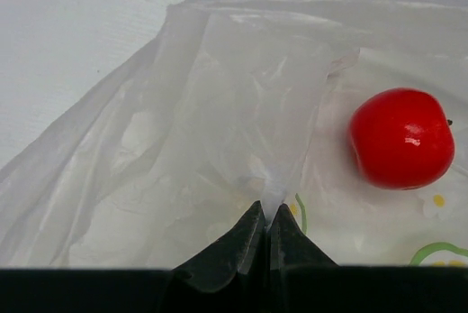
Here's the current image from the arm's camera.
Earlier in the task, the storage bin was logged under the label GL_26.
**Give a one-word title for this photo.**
Tomato

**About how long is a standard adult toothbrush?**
About 19 centimetres

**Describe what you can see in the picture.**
A shiny, round red item that looks like a tomato sits on the right beside a crumpled translucent plastic bag, with a dark gripper at the bottom edge and a pale surface with green and yellow markings beneath.

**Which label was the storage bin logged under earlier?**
The storage bin was logged under the label GL_26.

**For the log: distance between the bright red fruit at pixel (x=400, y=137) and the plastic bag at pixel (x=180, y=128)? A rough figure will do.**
0.15m

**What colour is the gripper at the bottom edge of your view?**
The gripper is black.

